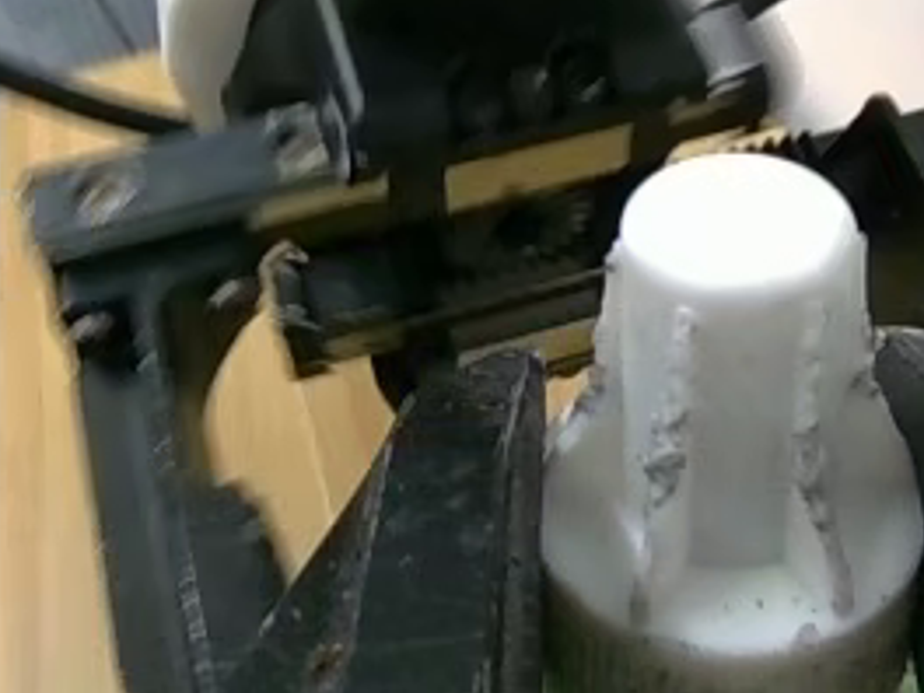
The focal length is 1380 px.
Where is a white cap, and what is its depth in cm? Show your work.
Location: (729, 526)
Opposite edges: (547, 493), (915, 493)
Span in pixels = 915 − 547 = 368 px
True span ≈ 2.3 cm
Depth = focal length × true span / span in pixels = 1380 × 2.3 / 368 = 8.6 cm
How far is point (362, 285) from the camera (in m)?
0.146
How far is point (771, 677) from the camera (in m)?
0.081
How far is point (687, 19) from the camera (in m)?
0.143
